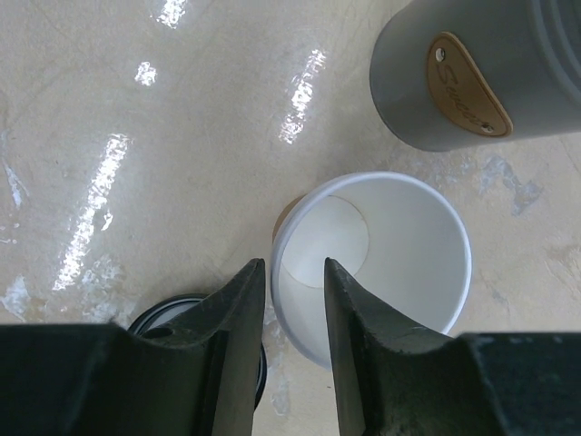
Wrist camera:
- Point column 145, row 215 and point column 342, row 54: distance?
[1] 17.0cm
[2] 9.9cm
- 1
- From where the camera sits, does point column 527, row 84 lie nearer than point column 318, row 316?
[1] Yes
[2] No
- 1
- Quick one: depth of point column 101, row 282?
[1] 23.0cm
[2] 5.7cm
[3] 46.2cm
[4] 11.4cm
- 1
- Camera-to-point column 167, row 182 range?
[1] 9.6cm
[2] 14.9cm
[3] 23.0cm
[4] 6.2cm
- 3
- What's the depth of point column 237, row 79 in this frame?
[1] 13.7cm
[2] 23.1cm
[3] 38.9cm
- 2
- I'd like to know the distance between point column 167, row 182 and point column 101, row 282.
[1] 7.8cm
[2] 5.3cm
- 1
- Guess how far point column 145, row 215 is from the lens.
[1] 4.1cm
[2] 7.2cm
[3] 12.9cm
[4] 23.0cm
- 4
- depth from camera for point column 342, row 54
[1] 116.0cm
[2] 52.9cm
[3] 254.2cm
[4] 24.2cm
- 4
